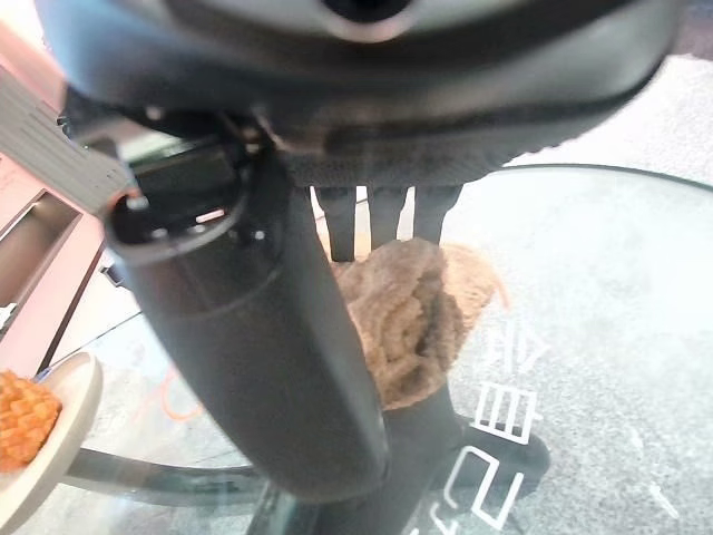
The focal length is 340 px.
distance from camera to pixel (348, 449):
81 mm
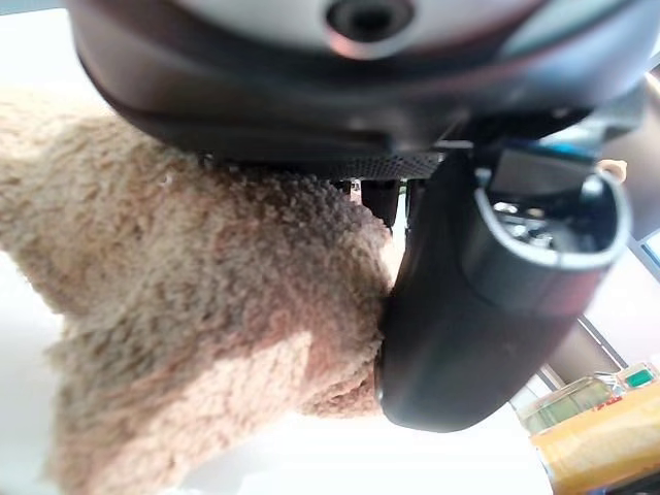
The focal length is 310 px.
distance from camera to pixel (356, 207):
79 mm
